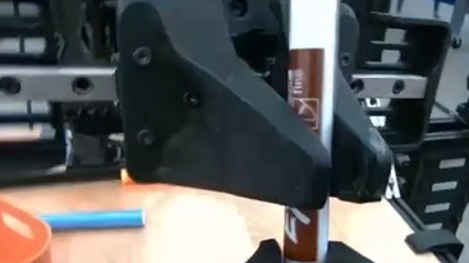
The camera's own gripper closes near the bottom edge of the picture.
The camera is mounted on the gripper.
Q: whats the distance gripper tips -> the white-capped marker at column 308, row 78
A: It measures 4.7cm.
